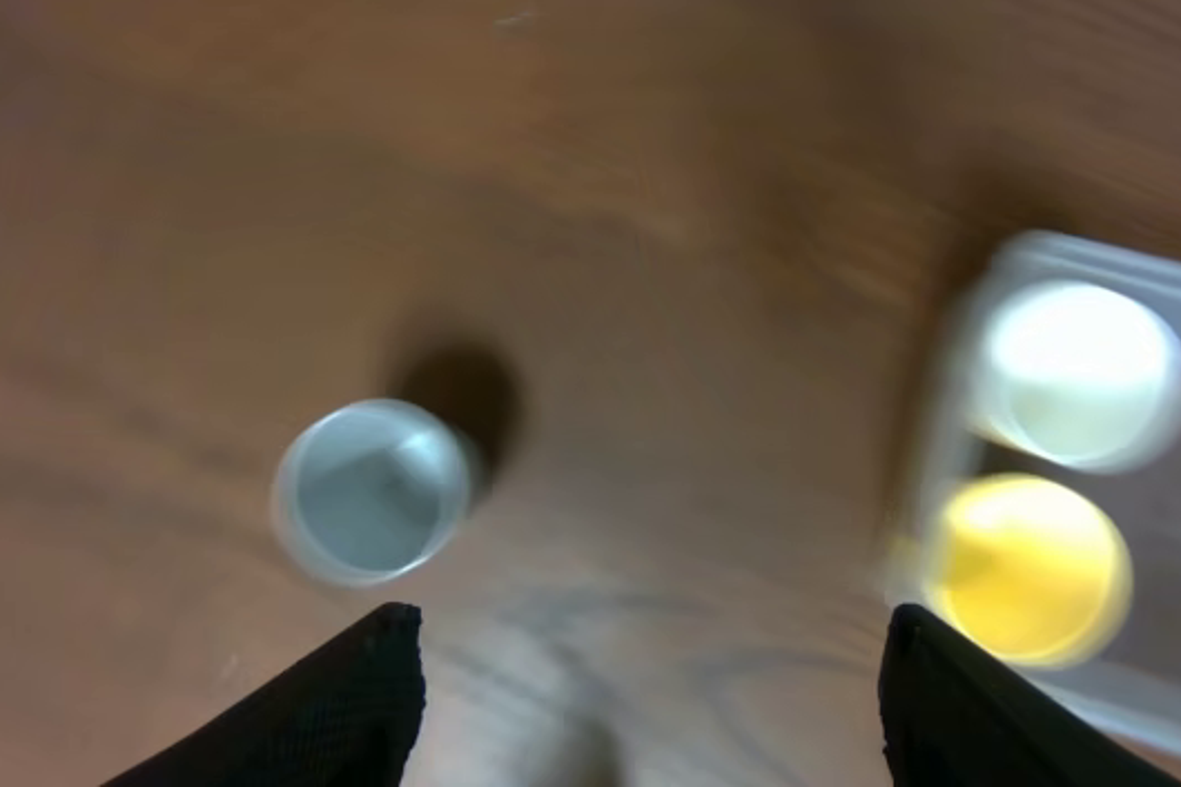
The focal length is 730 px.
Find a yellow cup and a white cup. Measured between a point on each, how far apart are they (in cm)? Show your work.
Yellow cup: pixel (1028, 576), depth ≈ 31.8 cm
White cup: pixel (1077, 397), depth ≈ 31.9 cm
Difference in the image plane ≈ 8.1 cm
Depth difference = 31.9 − 31.8 = 0.1 cm
Total distance = √(difference in the image plane² + depth difference²) = √(8.1² + 0.1²) = 8.1 cm
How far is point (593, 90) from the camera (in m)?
0.411
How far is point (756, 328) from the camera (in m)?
0.398
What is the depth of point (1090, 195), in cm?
39.5
